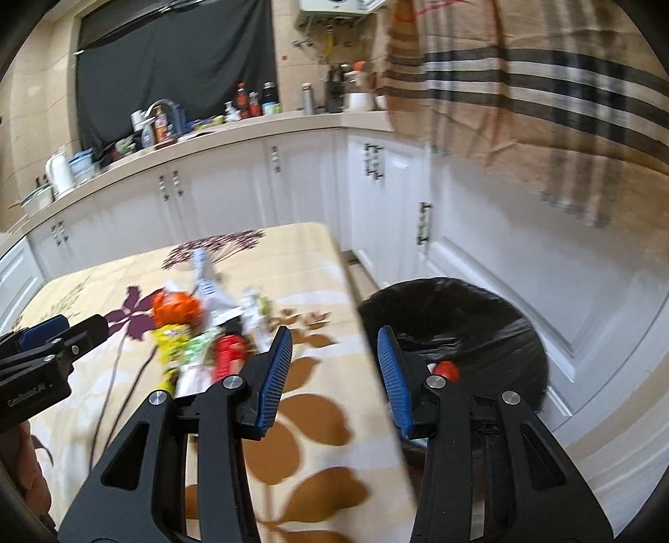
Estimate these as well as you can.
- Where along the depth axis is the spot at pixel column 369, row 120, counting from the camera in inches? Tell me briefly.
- 28.7 inches, roughly.
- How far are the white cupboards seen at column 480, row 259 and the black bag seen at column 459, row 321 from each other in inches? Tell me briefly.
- About 6.6 inches.
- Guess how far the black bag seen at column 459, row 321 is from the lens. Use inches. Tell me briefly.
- 15.1 inches from the camera.
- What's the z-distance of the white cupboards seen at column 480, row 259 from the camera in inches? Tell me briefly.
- Depth: 18.5 inches.
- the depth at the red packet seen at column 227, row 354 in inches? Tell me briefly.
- About 6.9 inches from the camera.
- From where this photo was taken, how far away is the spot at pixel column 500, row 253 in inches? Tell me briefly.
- Roughly 16.3 inches.
